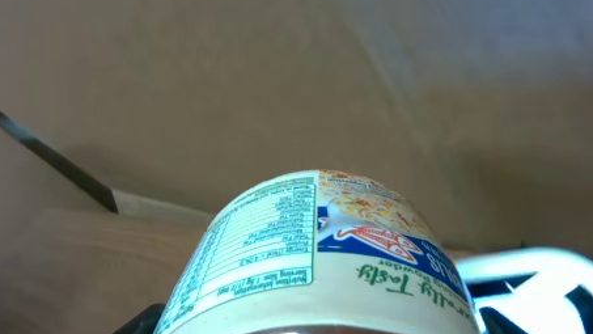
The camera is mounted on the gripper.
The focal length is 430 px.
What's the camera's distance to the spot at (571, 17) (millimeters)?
122 mm
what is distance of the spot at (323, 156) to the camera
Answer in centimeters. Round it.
26 cm
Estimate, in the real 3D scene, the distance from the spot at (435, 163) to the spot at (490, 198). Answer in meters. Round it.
0.03 m
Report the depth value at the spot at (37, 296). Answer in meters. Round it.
0.54 m
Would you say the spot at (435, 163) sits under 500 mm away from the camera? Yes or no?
Yes
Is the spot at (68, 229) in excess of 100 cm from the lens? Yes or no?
No
